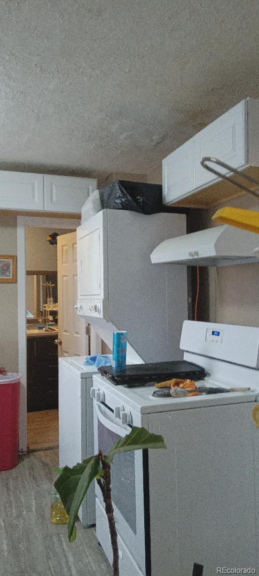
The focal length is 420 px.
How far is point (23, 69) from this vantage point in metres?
2.02

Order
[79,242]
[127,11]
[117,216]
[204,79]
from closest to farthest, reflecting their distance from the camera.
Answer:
[127,11]
[204,79]
[117,216]
[79,242]

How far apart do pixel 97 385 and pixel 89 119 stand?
1584 millimetres

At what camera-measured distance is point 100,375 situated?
93.2 inches

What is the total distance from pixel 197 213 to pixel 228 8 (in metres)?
1.63

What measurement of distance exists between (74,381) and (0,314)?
136 centimetres

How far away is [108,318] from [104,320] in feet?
0.25

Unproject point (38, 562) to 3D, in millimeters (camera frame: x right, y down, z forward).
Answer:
(-480, 1452, 2236)

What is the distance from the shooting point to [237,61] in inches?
77.4

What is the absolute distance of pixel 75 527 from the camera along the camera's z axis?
106cm

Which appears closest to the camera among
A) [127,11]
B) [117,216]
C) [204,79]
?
[127,11]

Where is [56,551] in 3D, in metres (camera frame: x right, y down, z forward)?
(-0.40, 1.45, 2.33)

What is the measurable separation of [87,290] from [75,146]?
3.44ft

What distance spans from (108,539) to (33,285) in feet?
12.9

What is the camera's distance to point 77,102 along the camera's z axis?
235cm

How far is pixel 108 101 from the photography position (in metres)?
2.35

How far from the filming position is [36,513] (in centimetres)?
272

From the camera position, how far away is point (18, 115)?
2514mm

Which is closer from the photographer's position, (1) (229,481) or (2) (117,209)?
(1) (229,481)

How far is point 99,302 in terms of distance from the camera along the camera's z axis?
281 centimetres

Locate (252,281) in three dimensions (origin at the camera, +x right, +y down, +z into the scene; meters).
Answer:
(0.72, -0.04, 2.46)

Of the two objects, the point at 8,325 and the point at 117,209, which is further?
the point at 8,325

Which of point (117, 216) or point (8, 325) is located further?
point (8, 325)
